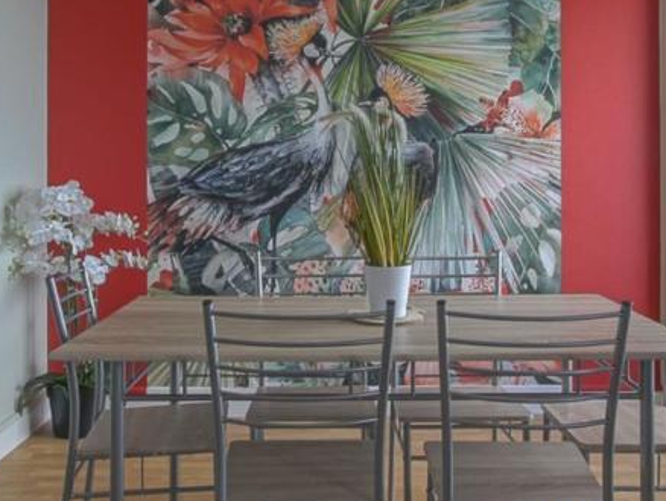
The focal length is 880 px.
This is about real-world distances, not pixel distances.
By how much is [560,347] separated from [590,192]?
2407 mm

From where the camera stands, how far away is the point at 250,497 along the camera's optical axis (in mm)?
2122

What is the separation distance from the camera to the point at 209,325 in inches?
77.0

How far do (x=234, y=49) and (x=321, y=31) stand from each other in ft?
1.42

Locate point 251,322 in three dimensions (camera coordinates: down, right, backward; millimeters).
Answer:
(201, -236, -2616)

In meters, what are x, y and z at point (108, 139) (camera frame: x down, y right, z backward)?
(-0.55, -1.10, -4.31)

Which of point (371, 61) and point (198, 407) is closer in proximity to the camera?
point (198, 407)

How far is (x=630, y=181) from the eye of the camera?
433 cm

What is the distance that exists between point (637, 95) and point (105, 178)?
265 cm

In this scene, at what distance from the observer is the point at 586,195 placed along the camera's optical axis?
4.34 m

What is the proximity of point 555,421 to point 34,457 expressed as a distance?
7.43ft

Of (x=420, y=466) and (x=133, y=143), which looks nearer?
(x=420, y=466)

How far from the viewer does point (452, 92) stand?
4.25 meters

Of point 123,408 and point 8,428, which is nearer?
point 123,408

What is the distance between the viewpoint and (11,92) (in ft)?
12.5

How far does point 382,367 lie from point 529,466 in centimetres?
51

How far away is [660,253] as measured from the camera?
4.33 metres

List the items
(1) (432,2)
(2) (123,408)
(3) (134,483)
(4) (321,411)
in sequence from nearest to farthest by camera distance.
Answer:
(2) (123,408) < (4) (321,411) < (3) (134,483) < (1) (432,2)

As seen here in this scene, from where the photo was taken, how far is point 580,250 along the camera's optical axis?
4.36 meters

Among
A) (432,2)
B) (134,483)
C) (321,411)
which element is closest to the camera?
(321,411)

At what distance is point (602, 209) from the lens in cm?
434

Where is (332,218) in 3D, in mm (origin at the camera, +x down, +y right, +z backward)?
(-165, -2, -4308)

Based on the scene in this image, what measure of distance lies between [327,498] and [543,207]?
2.58 meters
